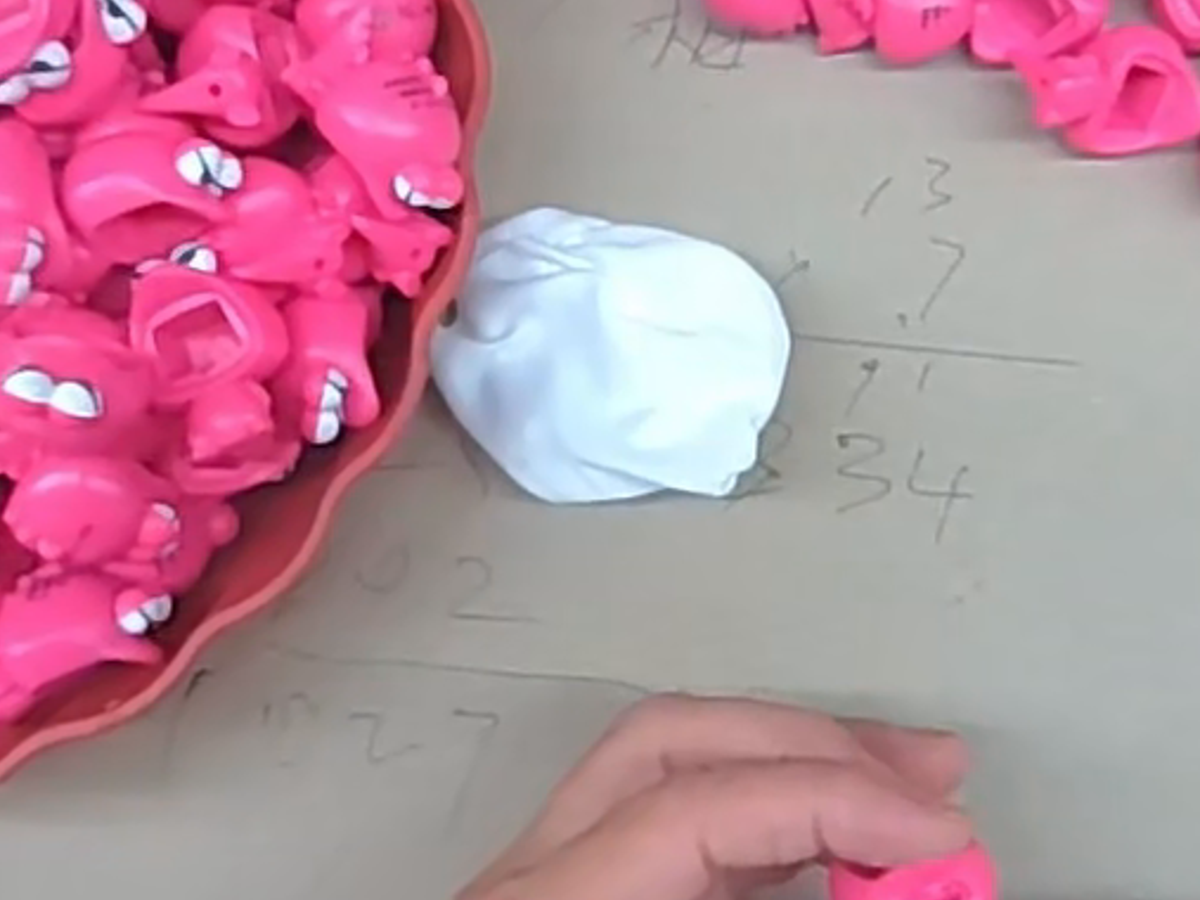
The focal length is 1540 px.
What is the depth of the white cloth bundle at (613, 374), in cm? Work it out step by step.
Endpoints: (432, 356), (790, 356)
Real size ≈ 7.0 cm
Apparent size = 790 - 432 = 358 px
Distance from the camera = focal length * real size / apparent size = 1540 * 7.0 / 358 = 30.1 cm
